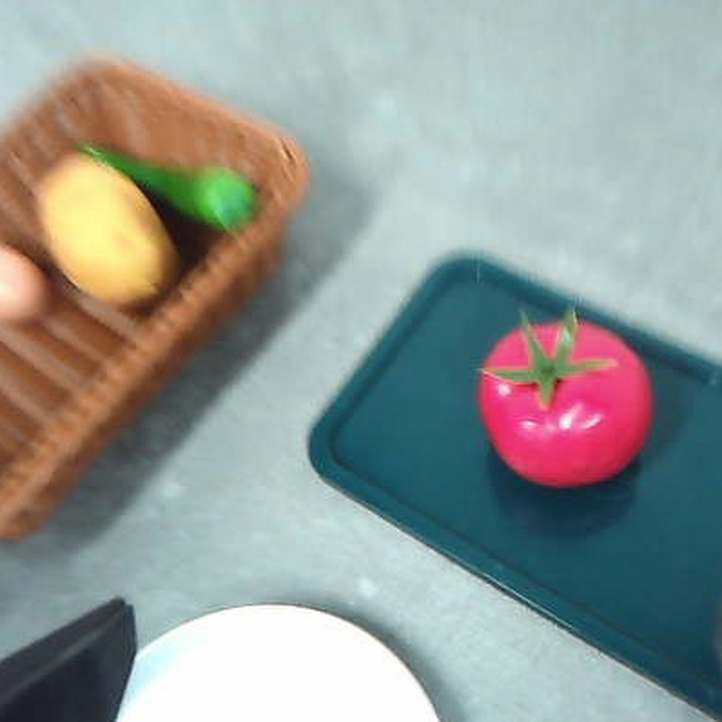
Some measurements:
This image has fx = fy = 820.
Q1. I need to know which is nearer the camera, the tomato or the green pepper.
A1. the tomato

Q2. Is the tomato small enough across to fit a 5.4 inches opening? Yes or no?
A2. yes

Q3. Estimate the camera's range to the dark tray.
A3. about 15.5 inches

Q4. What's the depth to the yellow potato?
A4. about 17.5 inches

